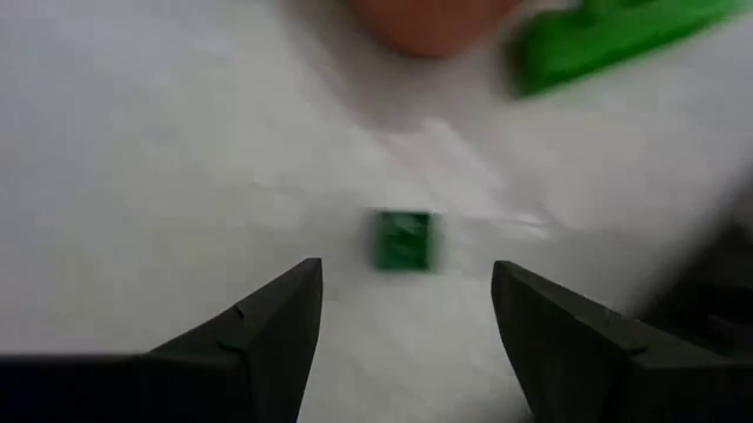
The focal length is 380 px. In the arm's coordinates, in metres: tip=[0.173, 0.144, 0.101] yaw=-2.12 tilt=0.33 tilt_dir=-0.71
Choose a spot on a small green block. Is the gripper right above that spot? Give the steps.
Small green block: pixel (404, 239)
Going straight down, the gripper lands at: (386, 239)
Gap right in the image ≈ 0.009 m
Gap up in the image ≈ 0.000 m
Image right, in the arm's axes = (cos(yaw), sin(yaw)) = (cos(-2.12), sin(-2.12)) = (-0.522, -0.853)
Image up, in the arm's axes = (-sin(yaw), cos(yaw)) = (0.853, -0.522)
Move = gap right · image right + gap up · image up = 0.009 · (-0.522, -0.853) + 0.000 · (0.853, -0.522) = (-0.005, -0.008) m
Target = tip + move = (0.173, 0.144) + (-0.005, -0.008) = (0.168, 0.136) m
Length of the move = √((-0.005)² + (-0.008)²) = 0.009 m
Lined up (within 0.02 m)? 0.009 < 0.02, so yes
